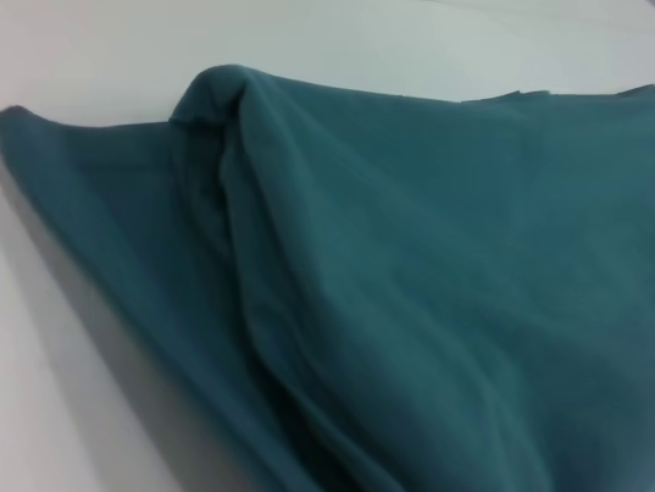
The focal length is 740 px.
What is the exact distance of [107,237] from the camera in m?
0.254

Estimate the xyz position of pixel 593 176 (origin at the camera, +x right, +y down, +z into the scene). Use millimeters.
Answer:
(160, -42, 453)

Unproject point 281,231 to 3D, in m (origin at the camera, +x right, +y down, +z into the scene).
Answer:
(-0.016, -0.005, 0.258)

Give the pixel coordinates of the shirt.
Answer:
[422,325]

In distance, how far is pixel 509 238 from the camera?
36.8cm

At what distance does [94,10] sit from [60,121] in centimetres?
8.6

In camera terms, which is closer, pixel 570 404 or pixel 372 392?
pixel 372 392

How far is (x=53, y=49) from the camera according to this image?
31.5 centimetres

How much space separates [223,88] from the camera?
0.932ft

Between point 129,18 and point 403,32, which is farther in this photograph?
point 403,32

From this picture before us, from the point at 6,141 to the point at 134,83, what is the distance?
81mm

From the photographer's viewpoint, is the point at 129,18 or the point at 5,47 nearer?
the point at 5,47

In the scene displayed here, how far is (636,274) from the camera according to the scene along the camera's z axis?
1.324ft

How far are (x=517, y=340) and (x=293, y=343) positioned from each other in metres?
0.111

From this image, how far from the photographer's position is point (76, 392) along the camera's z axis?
21.5 centimetres

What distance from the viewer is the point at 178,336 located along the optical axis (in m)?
0.241

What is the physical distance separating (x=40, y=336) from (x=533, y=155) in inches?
11.97

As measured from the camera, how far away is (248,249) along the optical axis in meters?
0.264
